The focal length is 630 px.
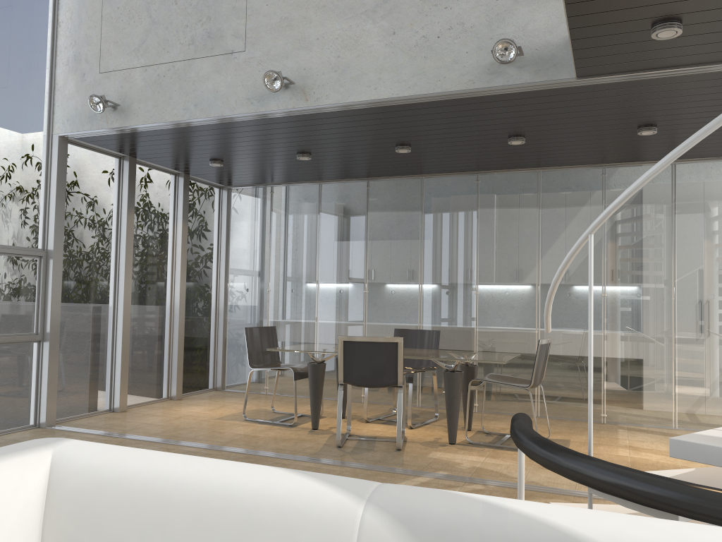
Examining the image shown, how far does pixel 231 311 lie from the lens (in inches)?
325

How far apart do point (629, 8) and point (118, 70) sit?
4.30 m

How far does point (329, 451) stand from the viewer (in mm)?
5024

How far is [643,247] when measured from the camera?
6.42m

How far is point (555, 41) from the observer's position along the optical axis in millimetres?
4158

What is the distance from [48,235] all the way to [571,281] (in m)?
5.22

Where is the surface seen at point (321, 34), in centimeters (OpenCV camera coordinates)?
(-31, -182, 482)

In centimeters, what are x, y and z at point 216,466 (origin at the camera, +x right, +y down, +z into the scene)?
(-42, 58, 184)

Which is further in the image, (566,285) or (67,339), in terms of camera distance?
(566,285)

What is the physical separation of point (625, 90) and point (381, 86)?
1703mm

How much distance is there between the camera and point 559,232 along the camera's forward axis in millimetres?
6742

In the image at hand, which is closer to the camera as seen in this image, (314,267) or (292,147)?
(292,147)

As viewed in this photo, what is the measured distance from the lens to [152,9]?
5.46 metres

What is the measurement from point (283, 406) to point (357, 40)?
4152mm

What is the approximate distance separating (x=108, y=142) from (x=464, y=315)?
13.5 ft

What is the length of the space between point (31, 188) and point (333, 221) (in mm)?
3378

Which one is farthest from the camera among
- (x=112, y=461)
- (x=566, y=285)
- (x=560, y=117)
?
(x=566, y=285)

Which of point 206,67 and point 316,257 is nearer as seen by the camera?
point 206,67

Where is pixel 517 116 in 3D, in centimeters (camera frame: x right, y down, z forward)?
(125, -122, 496)

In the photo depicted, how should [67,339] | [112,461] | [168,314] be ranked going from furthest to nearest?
[168,314]
[67,339]
[112,461]

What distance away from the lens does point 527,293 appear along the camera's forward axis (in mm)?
6843

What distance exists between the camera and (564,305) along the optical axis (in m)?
6.68

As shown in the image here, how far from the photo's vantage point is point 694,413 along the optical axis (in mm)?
6179
